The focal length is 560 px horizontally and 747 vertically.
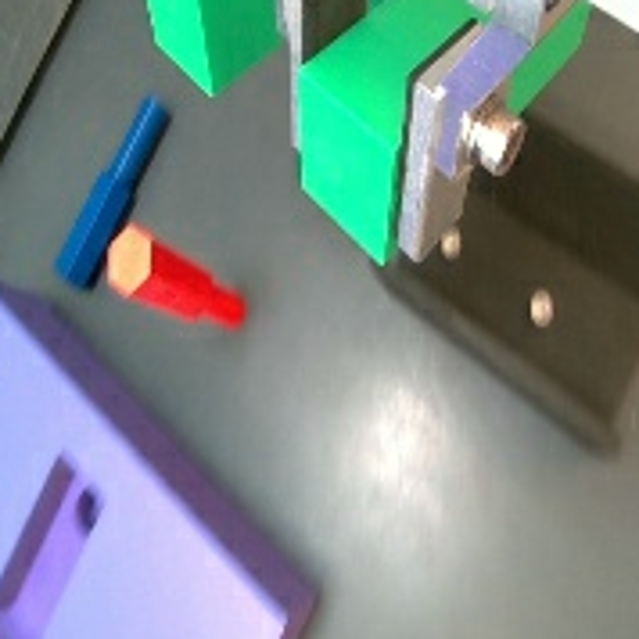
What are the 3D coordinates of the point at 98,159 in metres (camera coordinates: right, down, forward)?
(-0.146, -0.079, 0.371)

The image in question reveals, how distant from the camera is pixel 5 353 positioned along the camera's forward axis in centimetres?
30.6

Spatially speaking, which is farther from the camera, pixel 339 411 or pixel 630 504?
pixel 339 411

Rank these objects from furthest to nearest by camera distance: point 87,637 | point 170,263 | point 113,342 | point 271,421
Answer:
1. point 113,342
2. point 271,421
3. point 87,637
4. point 170,263

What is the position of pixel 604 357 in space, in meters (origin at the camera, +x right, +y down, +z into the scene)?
(0.136, 0.013, 0.263)

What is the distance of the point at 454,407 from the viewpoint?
288 millimetres

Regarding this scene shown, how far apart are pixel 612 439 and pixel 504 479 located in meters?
0.065

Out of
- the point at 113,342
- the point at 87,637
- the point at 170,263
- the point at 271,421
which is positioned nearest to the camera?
the point at 170,263

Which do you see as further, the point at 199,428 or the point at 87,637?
the point at 199,428

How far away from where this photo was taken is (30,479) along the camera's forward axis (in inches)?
11.50

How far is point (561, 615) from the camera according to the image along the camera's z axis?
0.263m

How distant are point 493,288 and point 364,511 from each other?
0.109m

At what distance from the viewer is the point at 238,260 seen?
33.3 centimetres

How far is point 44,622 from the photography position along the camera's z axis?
11.95 inches

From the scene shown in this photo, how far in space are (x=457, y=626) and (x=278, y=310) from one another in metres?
0.154

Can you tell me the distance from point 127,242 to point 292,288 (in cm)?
10.7

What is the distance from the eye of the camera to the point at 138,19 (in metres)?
0.376

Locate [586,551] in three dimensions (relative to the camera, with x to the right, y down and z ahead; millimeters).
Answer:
(126, 82, 263)

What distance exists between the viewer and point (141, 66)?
371 mm

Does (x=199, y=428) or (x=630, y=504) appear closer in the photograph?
(x=630, y=504)

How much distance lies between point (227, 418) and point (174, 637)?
3.63 inches

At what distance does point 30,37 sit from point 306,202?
0.219m

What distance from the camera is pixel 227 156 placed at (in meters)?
0.343
